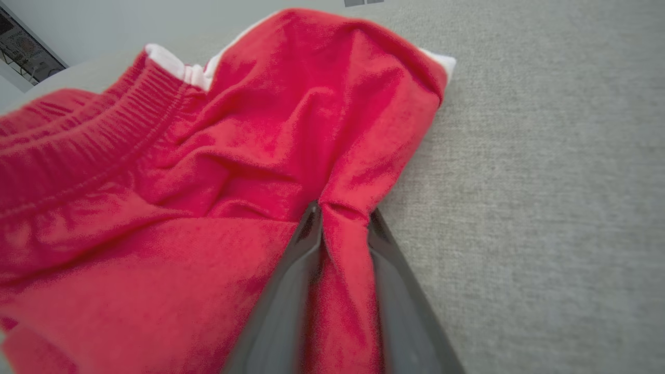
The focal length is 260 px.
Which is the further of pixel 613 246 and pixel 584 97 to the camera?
pixel 584 97

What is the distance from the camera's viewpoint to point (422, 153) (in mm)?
112

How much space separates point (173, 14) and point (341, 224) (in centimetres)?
77.0

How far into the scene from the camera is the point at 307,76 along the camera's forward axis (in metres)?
0.10

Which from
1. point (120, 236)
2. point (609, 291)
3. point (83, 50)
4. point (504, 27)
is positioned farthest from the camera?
point (83, 50)

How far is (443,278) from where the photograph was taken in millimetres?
84

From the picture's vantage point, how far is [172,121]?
11.1cm

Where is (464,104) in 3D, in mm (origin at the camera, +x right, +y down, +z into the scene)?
(64, -40, 124)

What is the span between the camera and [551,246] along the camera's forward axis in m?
0.08

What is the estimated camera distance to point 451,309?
0.08 m

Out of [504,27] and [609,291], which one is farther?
[504,27]

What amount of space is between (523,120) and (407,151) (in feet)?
0.20

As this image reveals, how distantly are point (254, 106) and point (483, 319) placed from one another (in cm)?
10.9

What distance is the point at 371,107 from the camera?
9.6cm

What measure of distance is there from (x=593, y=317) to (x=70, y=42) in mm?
1205

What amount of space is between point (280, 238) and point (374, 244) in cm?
3.2

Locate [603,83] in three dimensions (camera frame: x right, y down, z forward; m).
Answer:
(0.128, -0.049, 0.116)

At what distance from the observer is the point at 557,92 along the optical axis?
117 millimetres

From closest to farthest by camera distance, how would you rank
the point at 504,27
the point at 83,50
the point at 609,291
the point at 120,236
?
the point at 609,291 < the point at 120,236 < the point at 504,27 < the point at 83,50

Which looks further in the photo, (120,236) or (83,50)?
(83,50)

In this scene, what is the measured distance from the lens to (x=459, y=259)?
0.283ft

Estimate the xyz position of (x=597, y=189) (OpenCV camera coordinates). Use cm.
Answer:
(9.5, 0.1, 8.9)

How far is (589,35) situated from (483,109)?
9.3cm
